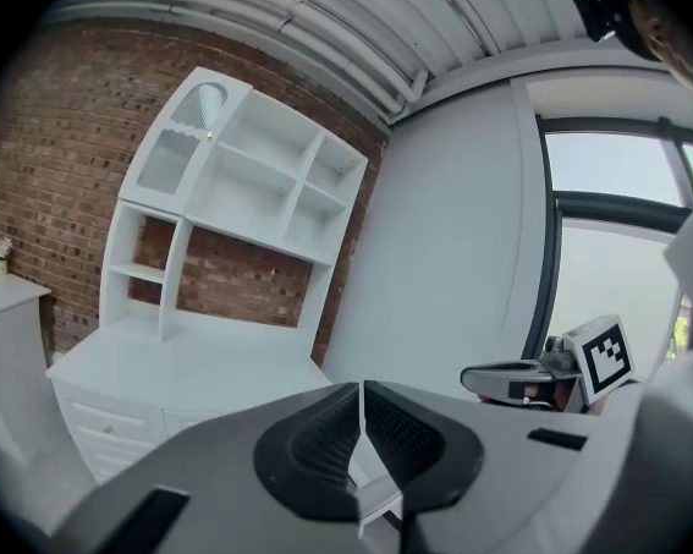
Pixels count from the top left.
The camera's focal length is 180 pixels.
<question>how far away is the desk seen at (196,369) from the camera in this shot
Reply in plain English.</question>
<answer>The distance from the camera to the desk seen at (196,369) is 50.7 centimetres.</answer>
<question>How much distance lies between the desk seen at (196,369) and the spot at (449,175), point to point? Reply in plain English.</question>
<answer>The vector from the desk seen at (196,369) to the spot at (449,175) has a length of 145.4 centimetres.</answer>
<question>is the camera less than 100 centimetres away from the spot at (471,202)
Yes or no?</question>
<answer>yes</answer>
